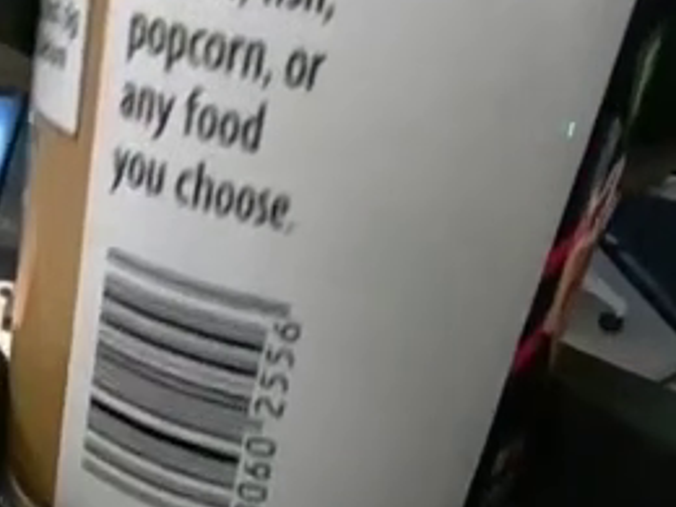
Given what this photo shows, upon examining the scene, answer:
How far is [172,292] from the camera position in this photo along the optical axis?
0.073m

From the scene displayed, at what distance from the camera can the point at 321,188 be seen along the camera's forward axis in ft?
0.230

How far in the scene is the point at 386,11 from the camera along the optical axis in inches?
2.60

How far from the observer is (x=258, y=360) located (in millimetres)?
75

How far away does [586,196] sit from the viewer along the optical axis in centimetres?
8.0

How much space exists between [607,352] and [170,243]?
2.686 m

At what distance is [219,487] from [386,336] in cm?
2.1

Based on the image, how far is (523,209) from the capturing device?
7.6cm

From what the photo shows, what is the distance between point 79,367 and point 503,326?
39 millimetres

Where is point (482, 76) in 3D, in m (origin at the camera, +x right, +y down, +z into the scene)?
(0.011, -0.014, 0.070)

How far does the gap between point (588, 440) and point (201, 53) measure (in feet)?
0.177

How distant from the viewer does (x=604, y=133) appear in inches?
3.09

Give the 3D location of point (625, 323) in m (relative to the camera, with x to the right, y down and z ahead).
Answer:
(0.860, 0.213, 2.823)

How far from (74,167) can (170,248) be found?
12 mm

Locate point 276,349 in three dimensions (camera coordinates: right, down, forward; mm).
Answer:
(-6, 8, 74)

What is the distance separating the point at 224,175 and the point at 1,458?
0.153ft

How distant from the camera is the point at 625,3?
74mm

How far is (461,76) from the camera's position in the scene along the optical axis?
69 millimetres
